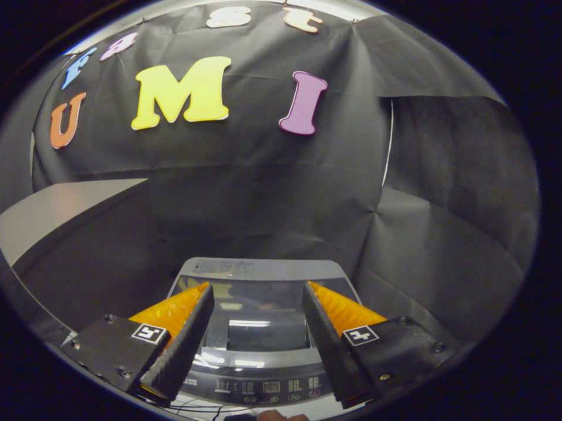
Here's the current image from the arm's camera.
How far away from the viewer does pixel <116, 155> sit? Report lengths in cm. Number only.
35.7
Along the viewing direction, how far away is pixel <354, 235>? Report lengths in cm. Number only.
60.2
How far is pixel <222, 146> from me, looking through this camera? Report lengths in cm. Number only.
43.1
Camera-to-pixel <300, 166> range? Report lengths in cm. Number only.
50.6
depth from camera for pixel <303, 111>
Report lengths in cm. Number only.
42.1
So how far away from us is pixel <222, 223> in this picture? Report lengths in cm. Number only.
54.3
